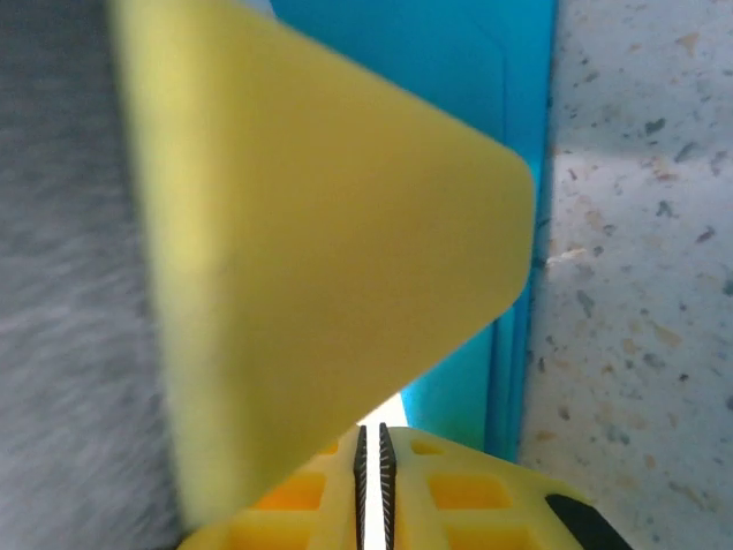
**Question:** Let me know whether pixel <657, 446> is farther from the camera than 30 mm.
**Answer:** yes

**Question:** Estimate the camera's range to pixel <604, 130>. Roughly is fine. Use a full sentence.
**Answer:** The camera's distance to pixel <604, 130> comes out to 67 mm.

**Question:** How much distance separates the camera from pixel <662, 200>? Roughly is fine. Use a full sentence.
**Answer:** The z-distance from the camera to pixel <662, 200> is 63 mm.

